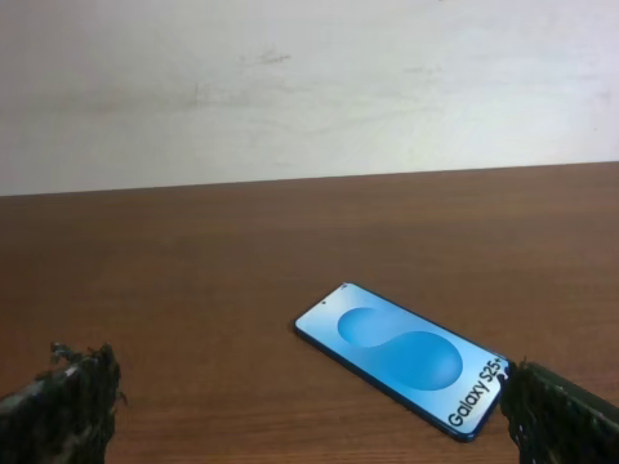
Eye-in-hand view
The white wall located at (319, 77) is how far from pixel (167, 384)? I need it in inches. 16.3 inches
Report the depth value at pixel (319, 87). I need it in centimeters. 55.9 centimeters
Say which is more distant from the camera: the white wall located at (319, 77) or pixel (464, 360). the white wall located at (319, 77)
